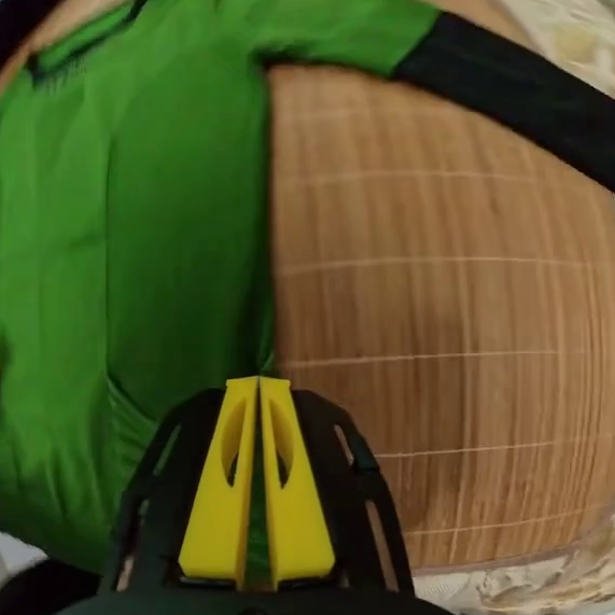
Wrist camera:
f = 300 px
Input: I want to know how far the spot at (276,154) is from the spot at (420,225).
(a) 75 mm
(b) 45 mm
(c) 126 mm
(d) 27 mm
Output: (c) 126 mm
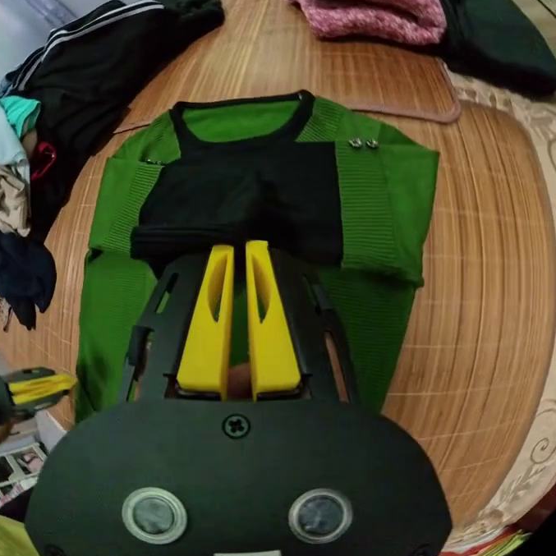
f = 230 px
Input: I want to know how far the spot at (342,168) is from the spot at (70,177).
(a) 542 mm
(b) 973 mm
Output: (a) 542 mm
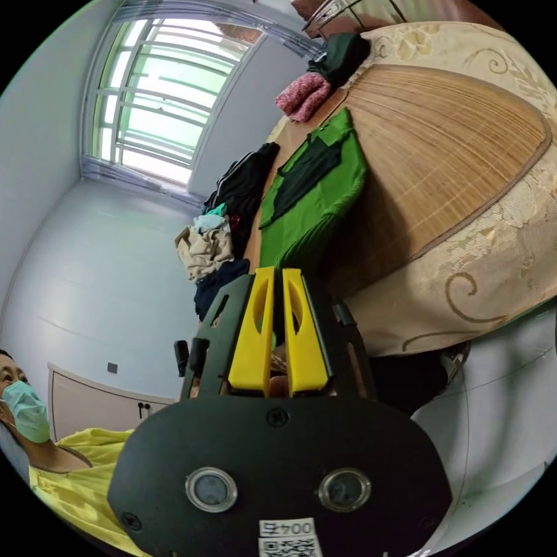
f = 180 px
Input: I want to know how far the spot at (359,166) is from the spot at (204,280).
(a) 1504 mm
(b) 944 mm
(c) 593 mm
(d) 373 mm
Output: (b) 944 mm
